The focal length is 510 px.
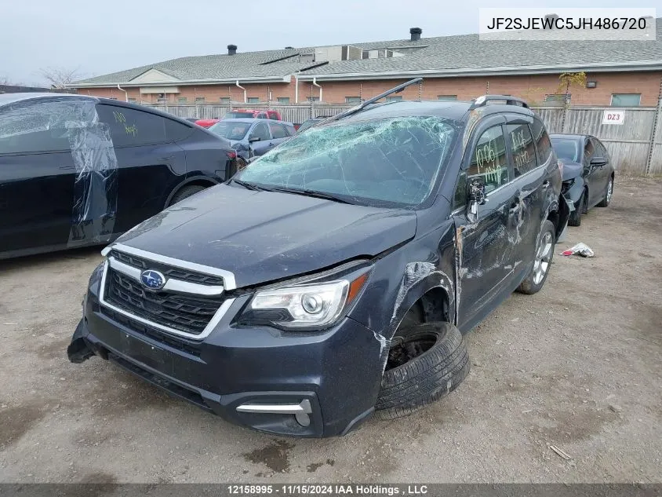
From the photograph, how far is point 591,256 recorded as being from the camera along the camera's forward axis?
6579 millimetres

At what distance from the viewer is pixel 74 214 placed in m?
5.09

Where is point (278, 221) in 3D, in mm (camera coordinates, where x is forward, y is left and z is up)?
(2731, 285, 144)

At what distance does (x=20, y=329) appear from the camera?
391 centimetres

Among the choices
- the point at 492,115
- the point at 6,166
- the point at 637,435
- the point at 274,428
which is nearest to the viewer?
the point at 274,428

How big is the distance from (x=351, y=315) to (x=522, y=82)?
20.6 meters

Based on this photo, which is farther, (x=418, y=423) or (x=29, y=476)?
(x=418, y=423)

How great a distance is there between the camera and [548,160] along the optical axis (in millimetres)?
4932

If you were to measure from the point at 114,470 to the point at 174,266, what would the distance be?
1.05 m

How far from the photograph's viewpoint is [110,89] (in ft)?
113

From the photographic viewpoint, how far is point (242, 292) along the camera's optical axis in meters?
2.26

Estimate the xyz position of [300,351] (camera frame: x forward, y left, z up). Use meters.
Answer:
(2.18, 0.13, -0.44)

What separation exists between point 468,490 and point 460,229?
1.42m

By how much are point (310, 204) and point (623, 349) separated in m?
2.75

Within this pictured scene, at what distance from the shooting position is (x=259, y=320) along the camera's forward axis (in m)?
2.25

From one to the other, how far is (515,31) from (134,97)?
78.3ft

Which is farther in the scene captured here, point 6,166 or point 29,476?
point 6,166

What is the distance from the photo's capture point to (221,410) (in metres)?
2.27

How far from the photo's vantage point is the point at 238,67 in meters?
31.1

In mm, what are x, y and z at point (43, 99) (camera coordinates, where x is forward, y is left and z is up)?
(5018, 2849, 1477)

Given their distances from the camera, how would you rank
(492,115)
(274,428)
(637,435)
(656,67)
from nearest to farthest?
1. (274,428)
2. (637,435)
3. (492,115)
4. (656,67)

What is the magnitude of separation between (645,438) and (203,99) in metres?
30.7

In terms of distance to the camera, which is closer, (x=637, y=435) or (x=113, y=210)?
(x=637, y=435)
